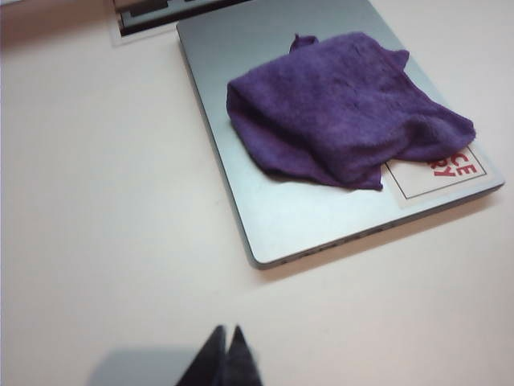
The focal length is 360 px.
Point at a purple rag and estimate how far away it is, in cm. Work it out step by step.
Position in the image: (332, 108)
Edges: (265, 171), (405, 74)
Apparent size = sqrt((405 - 265)^2 + (171 - 74)^2) = 170 px
Actual size ≈ 16.7 cm
Depth = focal length * actual size / apparent size = 360 * 16.7 / 170 = 35.4 cm
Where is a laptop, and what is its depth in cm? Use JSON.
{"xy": [290, 219], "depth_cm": 31.5}
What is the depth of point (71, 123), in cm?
41.4
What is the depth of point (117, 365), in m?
0.288
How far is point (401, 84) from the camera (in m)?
0.356
